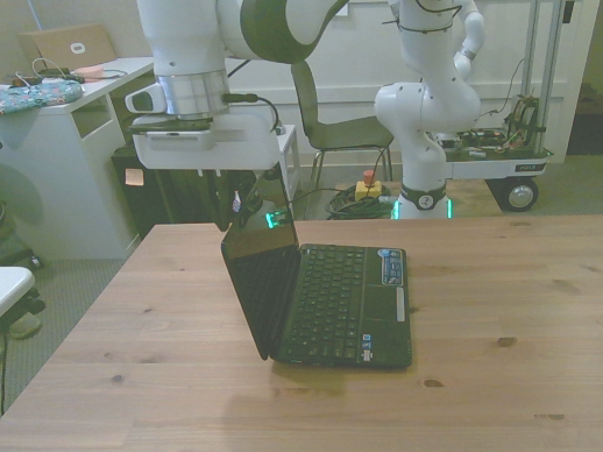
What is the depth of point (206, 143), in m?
0.609
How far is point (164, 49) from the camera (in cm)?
53.6
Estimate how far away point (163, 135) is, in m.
0.619
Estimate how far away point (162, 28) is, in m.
0.522
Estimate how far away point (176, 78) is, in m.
0.547
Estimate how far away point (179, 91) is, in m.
0.554
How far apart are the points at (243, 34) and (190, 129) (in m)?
0.143
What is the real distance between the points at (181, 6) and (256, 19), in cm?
8.5
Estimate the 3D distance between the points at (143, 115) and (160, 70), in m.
0.076
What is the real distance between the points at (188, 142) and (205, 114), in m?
0.052
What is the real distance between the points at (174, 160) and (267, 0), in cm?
24.6
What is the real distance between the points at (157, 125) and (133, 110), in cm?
3.3
